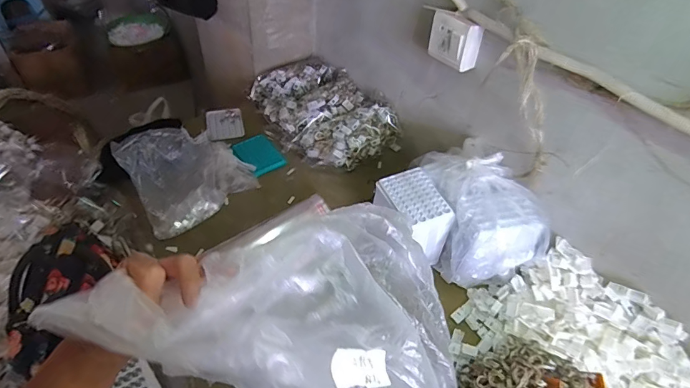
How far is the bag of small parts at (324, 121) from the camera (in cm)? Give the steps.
Edge pixels: (260, 73), (378, 155)
True span ≈ 37.3 cm
Apparent span = √((378 − 260)² + (155 − 73)²) = 144 px
Focal length ≈ 410 px
Distance from the camera = focal length × true span ÷ apparent span = 410 × 37.3 ÷ 144 = 106.2 cm
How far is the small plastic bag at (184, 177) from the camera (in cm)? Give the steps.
Edge pixels: (149, 222), (255, 167)
True span ≈ 24.3 cm
Apparent span = √((255 − 149)² + (222 − 167)²) = 119 px
Distance from the camera = focal length × true span ÷ apparent span = 410 × 24.3 ÷ 119 = 83.7 cm
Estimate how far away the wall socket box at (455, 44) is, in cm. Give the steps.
Edge pixels: (461, 15), (448, 66)
True span ≈ 9.6 cm
Apparent span = √((461 − 448)² + (66 − 15)²) = 53 px
Distance from the camera = focal length × true span ÷ apparent span = 410 × 9.6 ÷ 53 = 74.3 cm
